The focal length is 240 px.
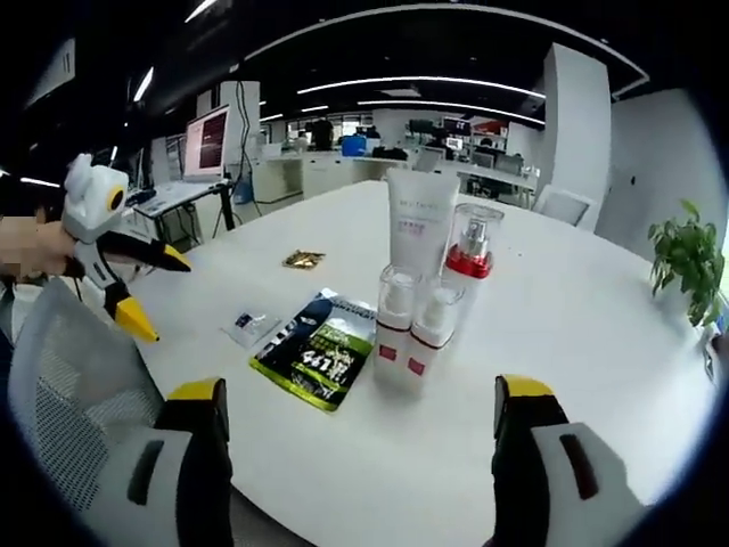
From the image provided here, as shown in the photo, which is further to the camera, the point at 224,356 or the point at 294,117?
the point at 294,117

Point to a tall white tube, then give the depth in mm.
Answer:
[422, 222], 192 mm

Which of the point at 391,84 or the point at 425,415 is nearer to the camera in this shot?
the point at 425,415

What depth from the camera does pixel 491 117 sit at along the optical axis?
4.25 m

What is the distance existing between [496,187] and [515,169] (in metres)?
0.70

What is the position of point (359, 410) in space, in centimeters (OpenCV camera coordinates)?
(-0.2, 12.6, 19.9)

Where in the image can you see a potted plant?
(688,256)

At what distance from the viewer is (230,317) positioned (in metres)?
0.31

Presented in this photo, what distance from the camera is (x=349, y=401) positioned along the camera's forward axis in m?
0.21

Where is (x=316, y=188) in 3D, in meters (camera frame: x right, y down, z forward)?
(-0.572, -1.094, 2.899)

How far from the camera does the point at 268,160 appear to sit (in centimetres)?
315.8

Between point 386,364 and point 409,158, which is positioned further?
point 409,158

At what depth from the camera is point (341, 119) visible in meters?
5.17

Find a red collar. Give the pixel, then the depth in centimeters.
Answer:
[468,261], 17.4 centimeters

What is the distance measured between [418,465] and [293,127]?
6.51 meters

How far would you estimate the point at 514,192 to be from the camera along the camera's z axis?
2.61 m

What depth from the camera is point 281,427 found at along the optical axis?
17.8 centimetres

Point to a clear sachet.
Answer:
(250, 328)

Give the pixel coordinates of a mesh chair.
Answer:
[57,399]

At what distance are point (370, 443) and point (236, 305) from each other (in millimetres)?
272

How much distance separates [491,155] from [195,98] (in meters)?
5.65

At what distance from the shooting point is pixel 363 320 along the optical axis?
0.30m

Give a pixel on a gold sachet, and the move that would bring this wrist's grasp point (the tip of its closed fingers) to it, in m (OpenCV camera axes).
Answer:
(302,259), offset (-0.124, -0.085, 0.325)
